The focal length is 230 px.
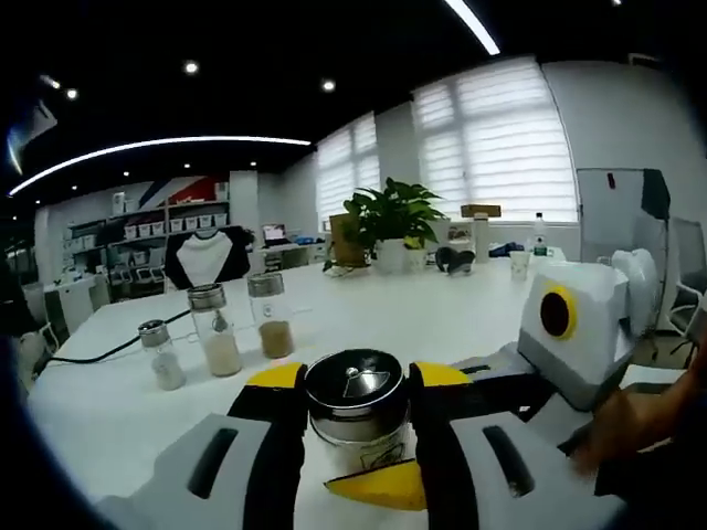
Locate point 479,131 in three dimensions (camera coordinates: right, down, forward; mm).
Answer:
(1213, -1336, 1878)

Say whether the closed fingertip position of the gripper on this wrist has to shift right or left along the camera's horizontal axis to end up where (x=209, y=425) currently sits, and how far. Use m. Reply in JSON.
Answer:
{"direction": "left", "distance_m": 0.044}

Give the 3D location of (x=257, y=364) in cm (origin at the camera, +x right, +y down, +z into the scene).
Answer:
(-15.0, 14.8, 29.2)

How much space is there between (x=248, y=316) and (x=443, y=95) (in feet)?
9.319

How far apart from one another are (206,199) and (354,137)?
3.357 m

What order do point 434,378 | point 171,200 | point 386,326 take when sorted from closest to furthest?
point 434,378
point 386,326
point 171,200

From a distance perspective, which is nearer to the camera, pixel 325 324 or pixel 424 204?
pixel 325 324

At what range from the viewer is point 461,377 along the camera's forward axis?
83mm

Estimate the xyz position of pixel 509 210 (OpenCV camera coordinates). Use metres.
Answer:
(1.414, -0.500, 1.851)

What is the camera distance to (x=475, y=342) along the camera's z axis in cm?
31.1

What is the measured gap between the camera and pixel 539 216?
77.4 cm

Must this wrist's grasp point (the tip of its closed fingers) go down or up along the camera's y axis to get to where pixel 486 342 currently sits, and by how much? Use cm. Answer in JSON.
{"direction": "down", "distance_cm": 7.1}

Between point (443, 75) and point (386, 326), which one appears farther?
point (443, 75)

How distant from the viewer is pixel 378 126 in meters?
2.828

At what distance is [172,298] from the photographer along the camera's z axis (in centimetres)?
64.7

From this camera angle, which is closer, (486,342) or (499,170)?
(486,342)

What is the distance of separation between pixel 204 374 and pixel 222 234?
946mm

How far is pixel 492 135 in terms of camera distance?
1792 millimetres

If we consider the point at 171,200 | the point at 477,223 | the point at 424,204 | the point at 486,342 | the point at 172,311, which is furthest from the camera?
the point at 171,200

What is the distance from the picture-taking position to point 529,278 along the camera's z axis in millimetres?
602

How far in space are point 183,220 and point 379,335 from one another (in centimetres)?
492.9

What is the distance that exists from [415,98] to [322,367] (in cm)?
311.9

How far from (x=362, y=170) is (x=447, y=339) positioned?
3.256 metres

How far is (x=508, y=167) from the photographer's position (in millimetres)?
1759

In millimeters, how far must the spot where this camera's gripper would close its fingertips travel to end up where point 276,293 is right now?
219

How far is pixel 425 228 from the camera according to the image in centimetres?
89.2

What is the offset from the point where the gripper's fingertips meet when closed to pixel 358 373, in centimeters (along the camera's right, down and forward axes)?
(0.1, -0.1, -2.8)
